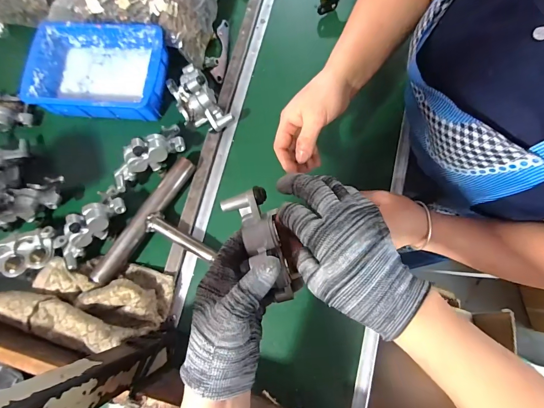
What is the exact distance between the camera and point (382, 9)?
0.366 m

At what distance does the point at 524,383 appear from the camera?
226 mm

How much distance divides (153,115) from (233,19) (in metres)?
0.219

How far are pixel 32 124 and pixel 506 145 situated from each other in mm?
661

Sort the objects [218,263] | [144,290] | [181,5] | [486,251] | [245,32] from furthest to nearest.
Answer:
[245,32]
[181,5]
[144,290]
[486,251]
[218,263]

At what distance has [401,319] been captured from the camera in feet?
0.773

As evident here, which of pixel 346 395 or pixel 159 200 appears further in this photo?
pixel 159 200

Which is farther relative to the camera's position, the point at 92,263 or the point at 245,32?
the point at 245,32

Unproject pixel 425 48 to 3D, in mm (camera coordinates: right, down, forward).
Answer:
(156, -158, 319)

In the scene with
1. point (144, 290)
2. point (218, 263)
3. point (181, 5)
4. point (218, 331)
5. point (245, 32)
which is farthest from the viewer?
point (245, 32)

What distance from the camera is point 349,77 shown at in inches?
14.51

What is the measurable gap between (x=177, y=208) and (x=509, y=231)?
445 mm

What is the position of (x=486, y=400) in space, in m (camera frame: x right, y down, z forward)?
(0.158, 0.145, 0.231)

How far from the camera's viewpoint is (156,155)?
1.488 ft

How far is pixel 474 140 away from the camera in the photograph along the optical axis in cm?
30.3

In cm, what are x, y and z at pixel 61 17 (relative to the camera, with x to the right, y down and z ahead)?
(-34.0, -30.2, 52.0)

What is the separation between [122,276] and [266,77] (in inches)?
14.74

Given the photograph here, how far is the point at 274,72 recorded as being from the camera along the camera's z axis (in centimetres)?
51.6

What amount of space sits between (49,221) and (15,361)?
0.218 metres

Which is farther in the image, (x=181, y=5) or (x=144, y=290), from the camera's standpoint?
(x=181, y=5)

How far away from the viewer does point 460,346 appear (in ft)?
0.809

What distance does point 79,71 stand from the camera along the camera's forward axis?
536mm

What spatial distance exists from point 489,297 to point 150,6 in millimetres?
1188
